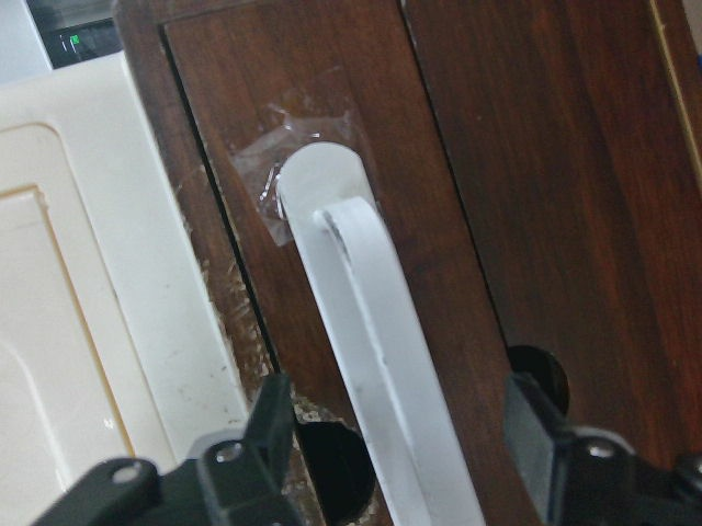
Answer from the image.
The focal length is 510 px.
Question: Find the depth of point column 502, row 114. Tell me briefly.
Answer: Approximately 187 millimetres.

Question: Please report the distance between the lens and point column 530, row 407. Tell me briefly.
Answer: 128 millimetres.

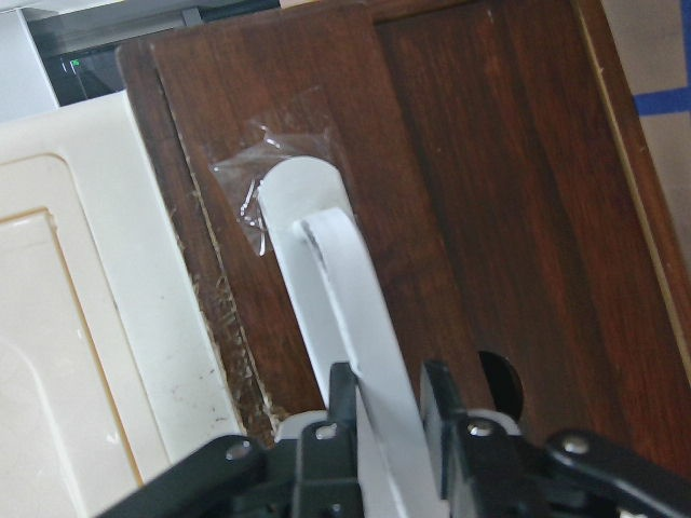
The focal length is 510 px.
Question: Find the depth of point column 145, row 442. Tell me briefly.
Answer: Approximately 185 millimetres.

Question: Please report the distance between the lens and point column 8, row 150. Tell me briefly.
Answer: 180 millimetres.

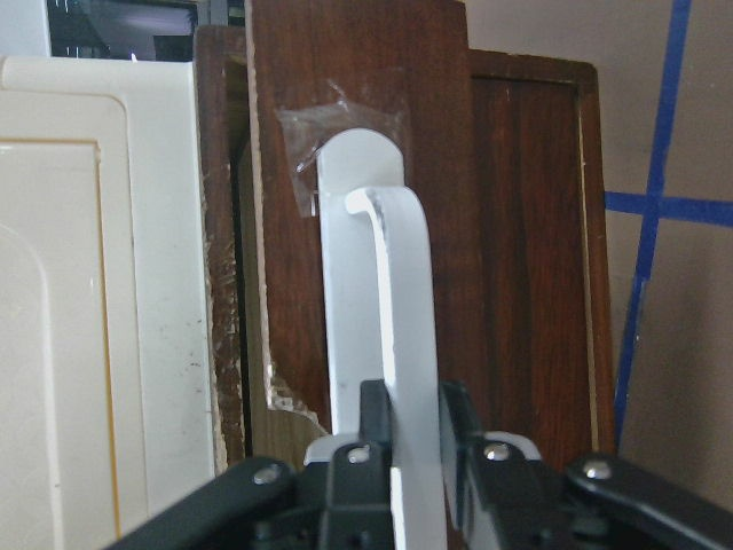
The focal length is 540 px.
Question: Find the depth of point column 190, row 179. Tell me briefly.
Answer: Approximately 227 millimetres.

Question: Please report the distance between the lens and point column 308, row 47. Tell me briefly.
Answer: 182 millimetres.

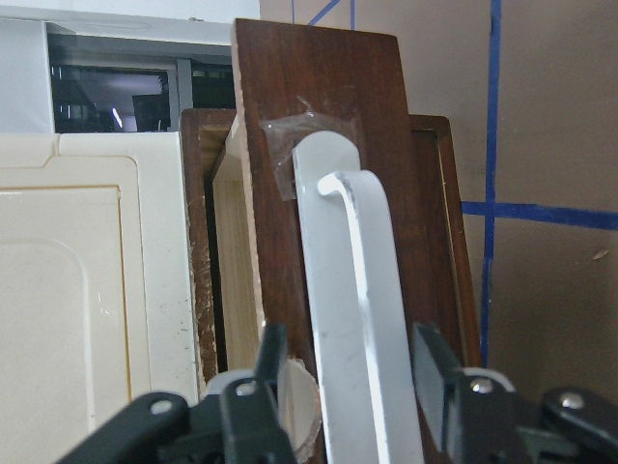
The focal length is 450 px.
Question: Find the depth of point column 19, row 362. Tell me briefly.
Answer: Approximately 256 millimetres.

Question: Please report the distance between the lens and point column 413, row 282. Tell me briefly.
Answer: 197 millimetres.

